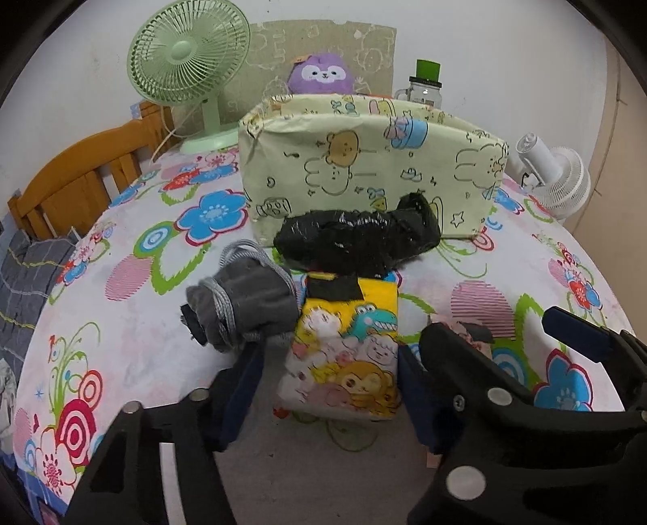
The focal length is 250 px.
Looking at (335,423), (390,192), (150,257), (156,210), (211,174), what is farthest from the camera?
(211,174)

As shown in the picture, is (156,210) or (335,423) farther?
(156,210)

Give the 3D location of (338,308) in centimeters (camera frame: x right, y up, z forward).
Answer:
(0.6, -1.3, 11.7)

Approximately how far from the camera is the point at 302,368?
9.7 centimetres

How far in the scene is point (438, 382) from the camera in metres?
0.07

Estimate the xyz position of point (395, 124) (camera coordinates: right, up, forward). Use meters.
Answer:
(0.041, 0.094, 0.122)

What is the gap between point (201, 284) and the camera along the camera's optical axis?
0.385 ft

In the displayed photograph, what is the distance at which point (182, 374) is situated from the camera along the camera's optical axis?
0.398 feet

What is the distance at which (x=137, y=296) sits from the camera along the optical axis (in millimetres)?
158

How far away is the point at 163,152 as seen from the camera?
0.48 meters

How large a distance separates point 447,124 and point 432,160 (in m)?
0.12

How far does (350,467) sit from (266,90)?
0.68m

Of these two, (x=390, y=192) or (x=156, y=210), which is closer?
(x=390, y=192)

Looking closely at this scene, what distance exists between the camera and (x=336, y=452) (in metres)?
0.10

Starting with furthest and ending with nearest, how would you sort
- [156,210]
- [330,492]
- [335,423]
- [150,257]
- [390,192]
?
[156,210] → [150,257] → [390,192] → [335,423] → [330,492]

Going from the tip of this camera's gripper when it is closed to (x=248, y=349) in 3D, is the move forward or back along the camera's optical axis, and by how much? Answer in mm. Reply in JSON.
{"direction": "back", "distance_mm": 27}

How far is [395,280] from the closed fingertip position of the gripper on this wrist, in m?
0.07

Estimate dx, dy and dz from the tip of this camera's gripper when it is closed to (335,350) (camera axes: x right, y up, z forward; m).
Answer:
(0.004, 0.006, -0.028)

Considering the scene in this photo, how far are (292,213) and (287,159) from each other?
0.127 ft

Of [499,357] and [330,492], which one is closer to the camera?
[330,492]

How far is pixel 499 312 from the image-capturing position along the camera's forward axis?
0.493ft

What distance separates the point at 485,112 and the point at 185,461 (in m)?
0.91

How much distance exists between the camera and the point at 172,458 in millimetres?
87

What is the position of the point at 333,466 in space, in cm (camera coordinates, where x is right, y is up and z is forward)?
(0.3, -8.7, 9.3)

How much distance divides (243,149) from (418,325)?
5.97 inches

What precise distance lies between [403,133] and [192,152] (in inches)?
17.09

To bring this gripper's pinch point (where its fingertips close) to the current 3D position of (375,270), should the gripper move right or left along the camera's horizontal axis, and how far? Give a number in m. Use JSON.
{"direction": "right", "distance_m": 0.032}
